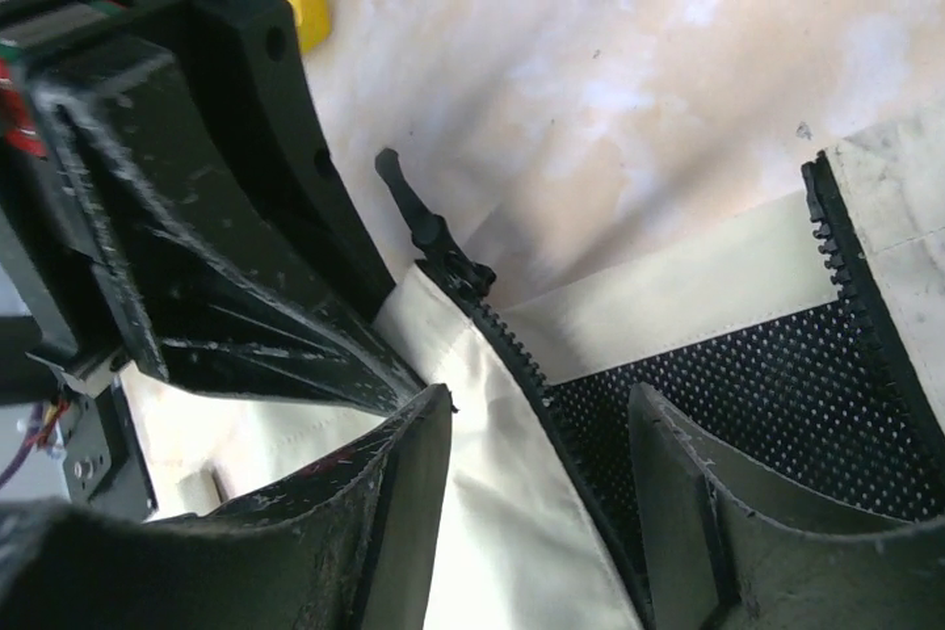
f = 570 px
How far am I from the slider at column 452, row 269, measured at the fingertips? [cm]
I'd put it at 4.6cm.
